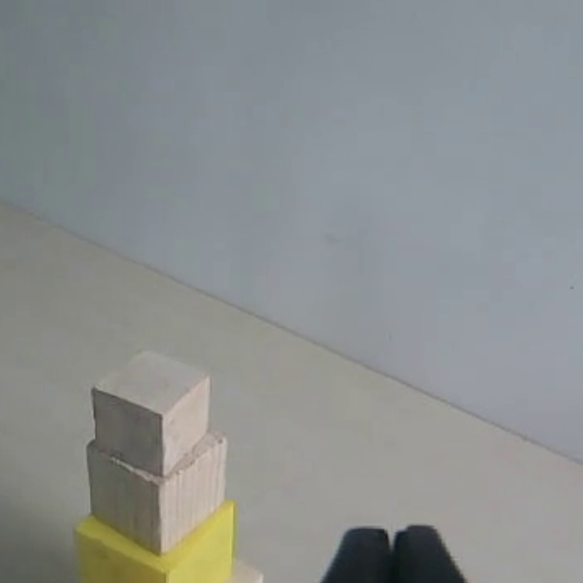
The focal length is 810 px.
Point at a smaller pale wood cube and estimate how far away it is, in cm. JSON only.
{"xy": [148, 406], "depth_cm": 37.5}
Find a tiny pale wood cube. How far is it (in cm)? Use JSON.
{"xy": [156, 509], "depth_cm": 40.0}
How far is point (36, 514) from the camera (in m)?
0.615
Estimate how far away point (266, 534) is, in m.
0.628
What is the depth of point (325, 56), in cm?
70.6
